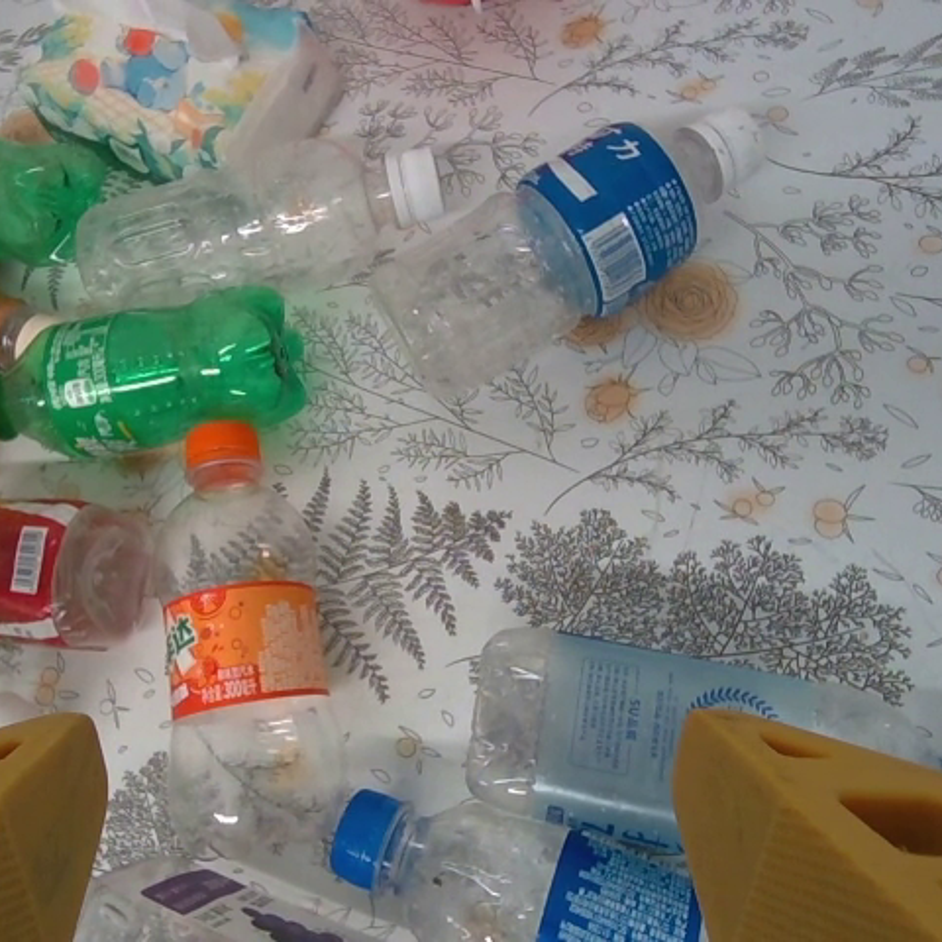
If the blue-labelled bottle located at (560,250) were pushed straight toward the green bottle located at (114,383), which way would it move from the camera's view, left or right?
1. left
2. right
-> 1. left
If objects were handed over in order from the top of the image to the bottom, which of the orange-label bottle located at (246,638) or the green bottle located at (114,383) would be handed over last?
1. the green bottle
2. the orange-label bottle
-> 2. the orange-label bottle
To avoid crossing, the arm entering from the image's left edge should take which object, the orange-label bottle located at (246,638) or the blue-labelled bottle located at (560,250)?
1. the blue-labelled bottle
2. the orange-label bottle
-> 2. the orange-label bottle
To approach the green bottle located at (114,383), should a gripper at the image's centre head right or left in the picture?
1. right
2. left
-> 2. left
Looking at a transparency of this image from its reverse side, is the orange-label bottle located at (246,638) to the left or right?
1. left
2. right
-> 2. right
